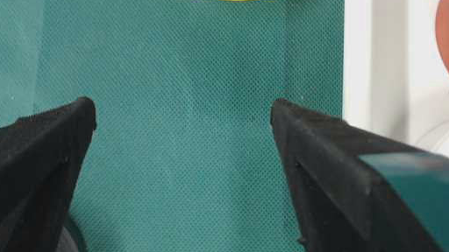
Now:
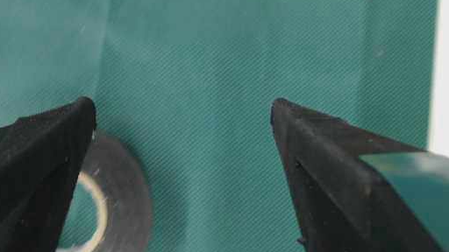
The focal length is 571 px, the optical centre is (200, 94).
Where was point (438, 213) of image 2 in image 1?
on the gripper
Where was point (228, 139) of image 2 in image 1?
[161, 192]
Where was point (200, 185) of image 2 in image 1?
[136, 239]
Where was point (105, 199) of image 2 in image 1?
out of view
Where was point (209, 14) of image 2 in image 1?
[135, 72]
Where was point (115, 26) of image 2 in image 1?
[44, 91]
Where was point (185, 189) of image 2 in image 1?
[122, 244]
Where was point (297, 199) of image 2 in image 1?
on the gripper
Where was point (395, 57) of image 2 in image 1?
[318, 99]
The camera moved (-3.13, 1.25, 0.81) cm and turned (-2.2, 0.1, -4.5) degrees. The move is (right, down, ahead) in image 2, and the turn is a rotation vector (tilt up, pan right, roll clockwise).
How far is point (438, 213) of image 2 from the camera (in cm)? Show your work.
Same point in image 1: it moves with the camera, so can't triangulate
Depth by eye ≈ 8.0 cm
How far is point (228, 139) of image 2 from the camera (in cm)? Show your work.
Same point in image 1: (161, 192)
Lens distortion: small
Without the rotation = (161, 192) rotated by (2.2, -0.1, 4.5) degrees = (154, 166)
Shift in x = 154 − 228 = -74 px
Pixels from centre = 154 − 200 = -46 px
Depth = (focal length × move right − pixels from centre × move ahead) ÷ shift = (571 × (-3.13) − (-46) × 0.81) ÷ (-74) = (-1787.23 − (-37.26)) ÷ (-74) = -1749.97 ÷ (-74) = 23.6 cm
